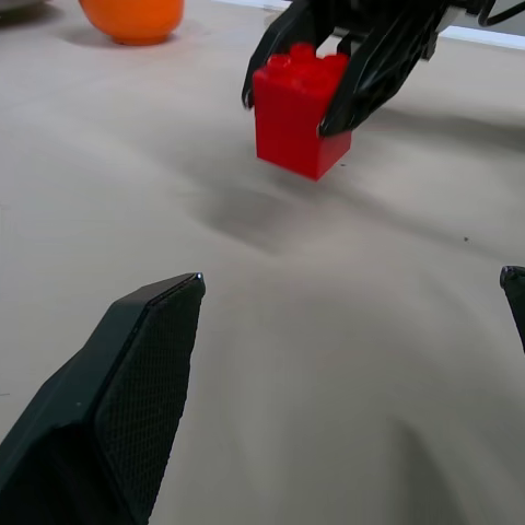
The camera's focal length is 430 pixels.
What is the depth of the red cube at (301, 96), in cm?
17.7
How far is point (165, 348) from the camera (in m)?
0.078
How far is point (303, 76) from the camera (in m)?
0.166
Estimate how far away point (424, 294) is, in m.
0.183
